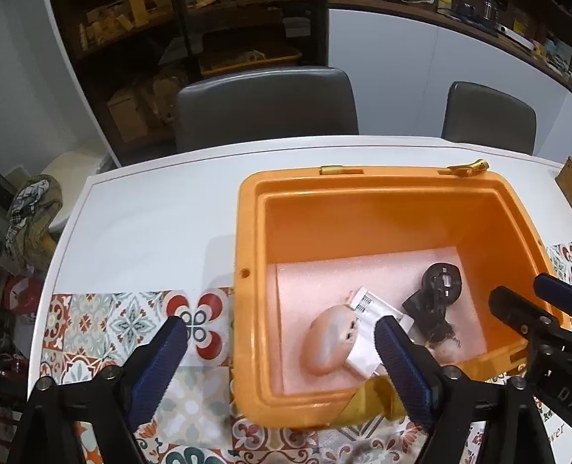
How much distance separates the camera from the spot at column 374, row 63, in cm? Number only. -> 69.5
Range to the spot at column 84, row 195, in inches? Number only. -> 17.8
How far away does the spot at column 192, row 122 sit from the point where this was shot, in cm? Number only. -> 47.9
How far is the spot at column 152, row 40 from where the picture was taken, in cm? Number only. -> 115.1
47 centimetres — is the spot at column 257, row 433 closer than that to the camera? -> yep
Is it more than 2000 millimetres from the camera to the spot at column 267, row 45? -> nope
